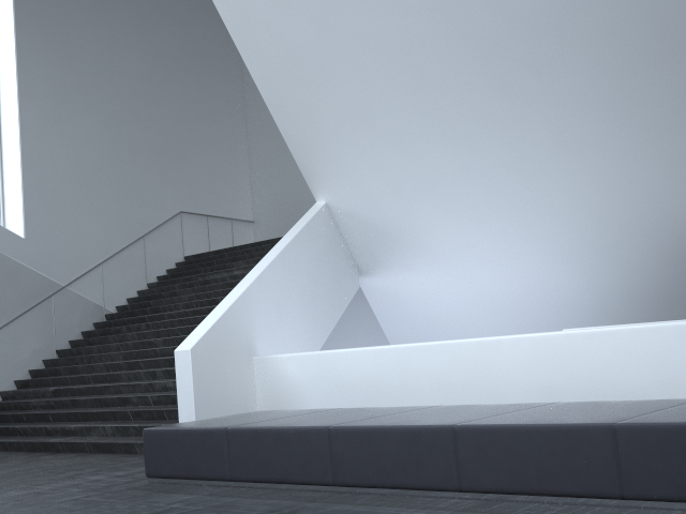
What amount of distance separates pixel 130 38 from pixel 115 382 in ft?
31.9

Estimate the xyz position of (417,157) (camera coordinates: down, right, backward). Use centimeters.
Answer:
(-151, 113, -1442)

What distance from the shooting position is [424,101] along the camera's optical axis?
1316cm

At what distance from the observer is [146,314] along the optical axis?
19.3m

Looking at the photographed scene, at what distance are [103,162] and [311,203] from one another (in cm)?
596

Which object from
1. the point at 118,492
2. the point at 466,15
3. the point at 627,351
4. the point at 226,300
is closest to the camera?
the point at 118,492

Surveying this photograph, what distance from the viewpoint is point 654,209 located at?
12496 mm

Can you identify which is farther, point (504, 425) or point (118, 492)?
point (118, 492)

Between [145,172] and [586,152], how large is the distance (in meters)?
12.5

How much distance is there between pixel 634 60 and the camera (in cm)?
1056

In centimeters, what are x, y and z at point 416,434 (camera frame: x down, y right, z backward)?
(122, 50, -658)

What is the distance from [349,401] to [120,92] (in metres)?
12.1

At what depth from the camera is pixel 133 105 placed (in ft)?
71.8

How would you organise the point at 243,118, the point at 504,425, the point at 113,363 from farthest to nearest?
the point at 243,118
the point at 113,363
the point at 504,425

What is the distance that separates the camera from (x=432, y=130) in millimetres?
13623

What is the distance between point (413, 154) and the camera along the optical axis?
14.4 metres

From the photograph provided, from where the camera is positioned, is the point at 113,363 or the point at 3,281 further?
the point at 3,281

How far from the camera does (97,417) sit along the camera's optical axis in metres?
14.0

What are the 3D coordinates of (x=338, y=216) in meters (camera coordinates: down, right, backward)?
(-0.74, -0.09, -17.34)

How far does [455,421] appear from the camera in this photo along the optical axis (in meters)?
6.64

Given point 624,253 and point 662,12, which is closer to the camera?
point 662,12

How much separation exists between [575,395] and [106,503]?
4.82m

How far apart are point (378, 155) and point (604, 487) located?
9.79 metres
